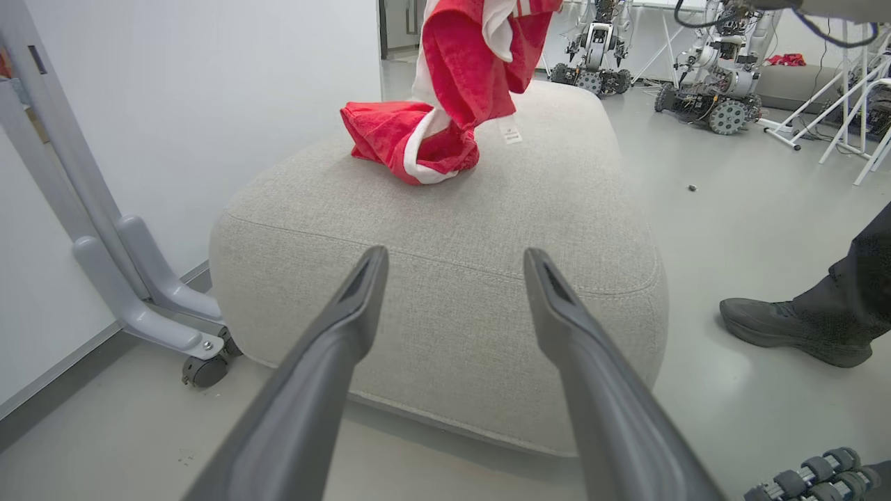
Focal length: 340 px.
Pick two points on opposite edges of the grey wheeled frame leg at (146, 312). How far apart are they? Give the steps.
True size ≈ 24.9 cm
Edges: (73, 253), (203, 359)
Apparent size = √((203 - 73)² + (359 - 253)²) = 168 px
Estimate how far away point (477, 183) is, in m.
0.41
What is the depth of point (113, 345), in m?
0.60
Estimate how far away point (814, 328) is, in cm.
63.6
